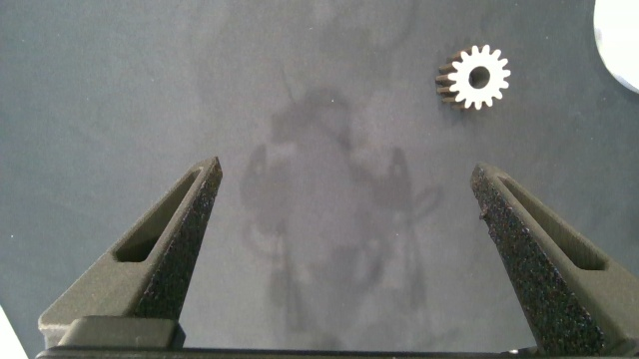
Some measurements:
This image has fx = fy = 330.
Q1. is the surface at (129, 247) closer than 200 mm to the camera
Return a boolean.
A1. true

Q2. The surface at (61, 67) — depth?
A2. ~238 mm

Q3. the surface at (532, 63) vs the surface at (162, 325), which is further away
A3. the surface at (532, 63)

